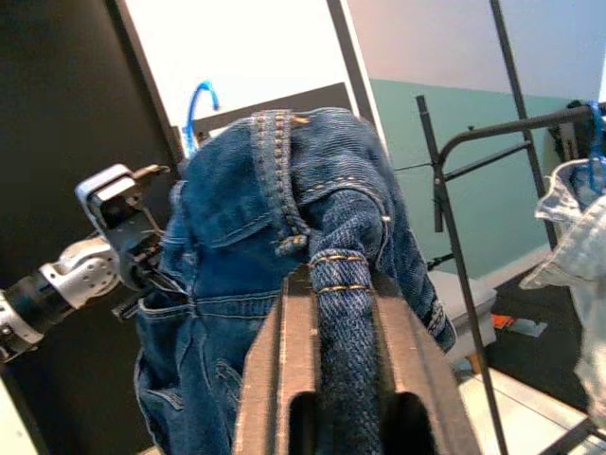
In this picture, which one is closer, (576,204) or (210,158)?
(210,158)

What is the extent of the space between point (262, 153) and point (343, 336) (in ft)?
0.253

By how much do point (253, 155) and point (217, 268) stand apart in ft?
0.202

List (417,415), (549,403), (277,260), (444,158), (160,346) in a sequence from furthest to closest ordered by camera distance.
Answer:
1. (549,403)
2. (444,158)
3. (160,346)
4. (277,260)
5. (417,415)

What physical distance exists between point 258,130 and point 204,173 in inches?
1.60

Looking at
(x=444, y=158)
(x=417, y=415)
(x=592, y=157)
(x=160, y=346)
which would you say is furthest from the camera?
(x=444, y=158)

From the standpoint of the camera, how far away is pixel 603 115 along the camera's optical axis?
1.577 ft

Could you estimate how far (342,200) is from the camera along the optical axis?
141 mm

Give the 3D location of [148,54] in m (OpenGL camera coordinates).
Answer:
(-0.527, 0.573, -1.320)

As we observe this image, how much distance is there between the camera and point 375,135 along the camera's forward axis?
0.166 metres

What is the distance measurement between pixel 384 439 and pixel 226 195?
0.343ft

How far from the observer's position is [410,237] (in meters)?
0.155

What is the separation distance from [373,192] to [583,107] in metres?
0.520

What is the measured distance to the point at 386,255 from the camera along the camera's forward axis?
122mm

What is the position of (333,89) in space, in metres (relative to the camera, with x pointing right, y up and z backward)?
(0.127, 0.527, -1.536)

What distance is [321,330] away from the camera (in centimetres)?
7.9

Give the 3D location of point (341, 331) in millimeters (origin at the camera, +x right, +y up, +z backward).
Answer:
(8, -22, -77)

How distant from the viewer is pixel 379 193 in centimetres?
11.7

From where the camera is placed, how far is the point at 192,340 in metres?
0.225

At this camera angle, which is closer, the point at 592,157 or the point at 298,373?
the point at 298,373

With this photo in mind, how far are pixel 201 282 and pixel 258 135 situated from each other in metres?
0.080

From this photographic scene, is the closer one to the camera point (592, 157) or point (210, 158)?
point (210, 158)

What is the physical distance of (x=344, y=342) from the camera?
0.249 ft
